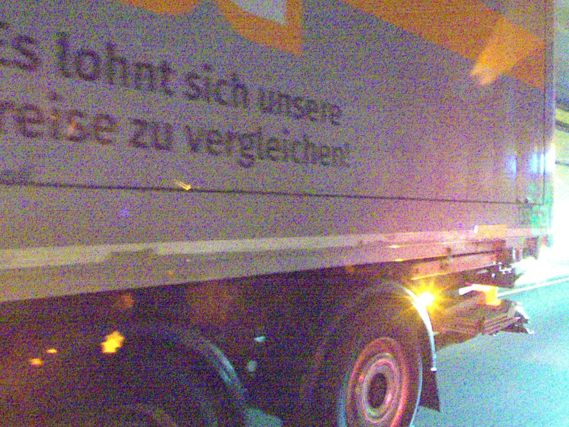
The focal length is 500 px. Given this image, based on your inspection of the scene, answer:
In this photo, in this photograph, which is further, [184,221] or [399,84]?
[399,84]

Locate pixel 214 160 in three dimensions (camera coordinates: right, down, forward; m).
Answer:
(-0.27, -0.19, 1.89)

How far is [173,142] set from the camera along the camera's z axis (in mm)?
1788

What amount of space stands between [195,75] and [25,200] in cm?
81

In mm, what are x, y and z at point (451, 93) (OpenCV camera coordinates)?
(1066, -739, 3303)

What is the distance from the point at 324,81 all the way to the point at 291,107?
14.1 inches

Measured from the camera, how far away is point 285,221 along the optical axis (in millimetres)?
2259

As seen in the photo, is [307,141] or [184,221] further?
[307,141]

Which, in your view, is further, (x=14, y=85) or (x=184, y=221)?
(x=184, y=221)

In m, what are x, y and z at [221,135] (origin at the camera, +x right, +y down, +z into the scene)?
(-0.24, -0.28, 1.89)

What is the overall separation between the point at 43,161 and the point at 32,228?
0.64ft

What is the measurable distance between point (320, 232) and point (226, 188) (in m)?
0.66

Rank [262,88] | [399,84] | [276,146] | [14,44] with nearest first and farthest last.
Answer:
[14,44] → [262,88] → [276,146] → [399,84]

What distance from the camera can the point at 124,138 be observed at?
1.63 m

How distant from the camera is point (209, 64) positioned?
1.84m

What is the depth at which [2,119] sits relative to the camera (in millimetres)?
1340

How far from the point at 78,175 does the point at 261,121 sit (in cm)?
82

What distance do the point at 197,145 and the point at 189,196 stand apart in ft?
0.95

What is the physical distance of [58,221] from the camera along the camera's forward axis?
1.43m

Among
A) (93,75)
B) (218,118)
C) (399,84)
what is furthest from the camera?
(399,84)

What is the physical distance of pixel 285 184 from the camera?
7.42 ft

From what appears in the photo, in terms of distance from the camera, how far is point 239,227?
1921mm

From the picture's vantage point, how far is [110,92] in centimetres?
157
